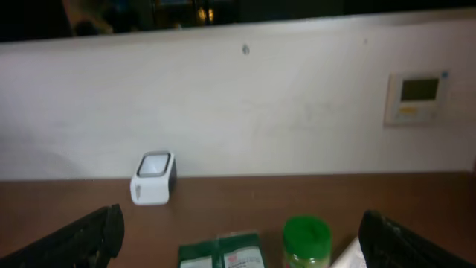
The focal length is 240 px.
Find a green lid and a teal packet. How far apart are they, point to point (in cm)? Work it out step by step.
Green lid: at (306, 231), depth ≈ 33.4 cm
Teal packet: at (233, 251), depth ≈ 39.8 cm
Offset across the image ≈ 11.9 cm
Depth offset = 39.8 - 33.4 = 6.4 cm
Straight-line distance = √(offset across the image² + depth offset²) = √(11.9² + 6.4²) = 13.5 cm
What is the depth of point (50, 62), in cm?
62.6
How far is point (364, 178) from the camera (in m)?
0.628
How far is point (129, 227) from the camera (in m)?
0.496
